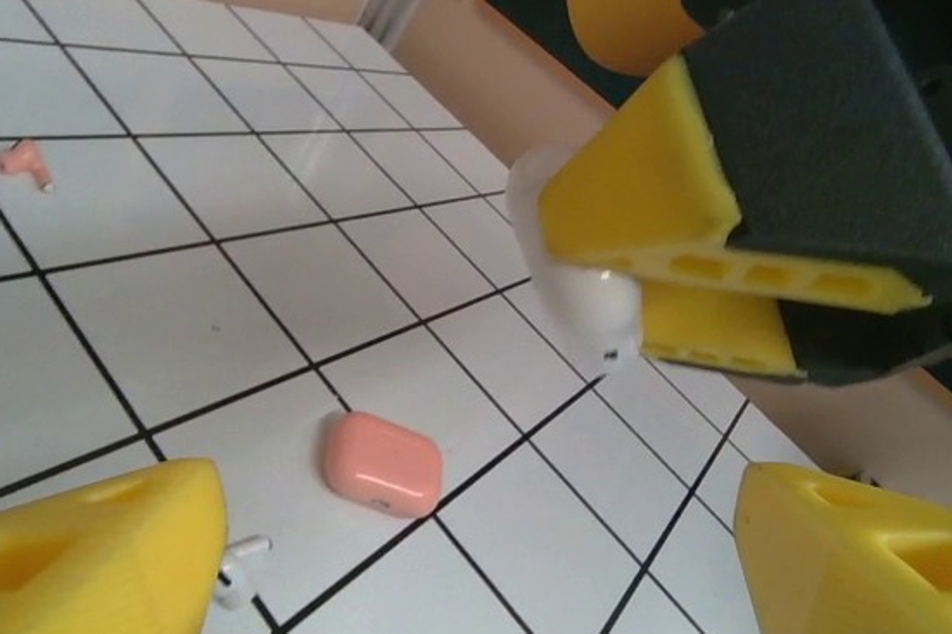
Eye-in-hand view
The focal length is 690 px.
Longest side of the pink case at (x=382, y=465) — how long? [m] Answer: 0.060m
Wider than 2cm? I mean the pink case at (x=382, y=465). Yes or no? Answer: yes
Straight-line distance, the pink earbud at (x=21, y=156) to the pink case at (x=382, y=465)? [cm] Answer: 25.2cm
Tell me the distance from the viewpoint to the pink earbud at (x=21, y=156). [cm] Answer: 36.1cm
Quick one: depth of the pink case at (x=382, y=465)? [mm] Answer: 324mm
